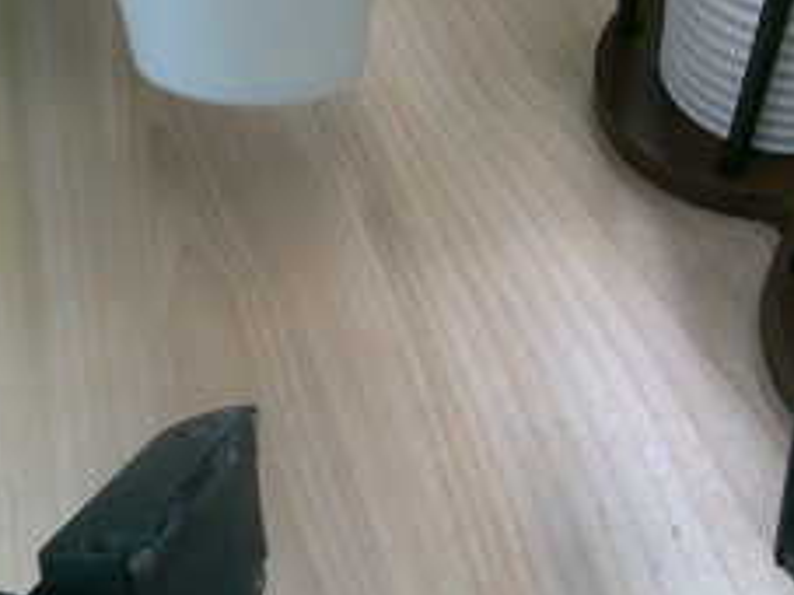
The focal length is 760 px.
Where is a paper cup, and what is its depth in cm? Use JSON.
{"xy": [229, 47], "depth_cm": 15.8}
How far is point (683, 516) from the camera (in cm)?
17.8
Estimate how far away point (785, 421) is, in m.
0.186
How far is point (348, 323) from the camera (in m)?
0.217
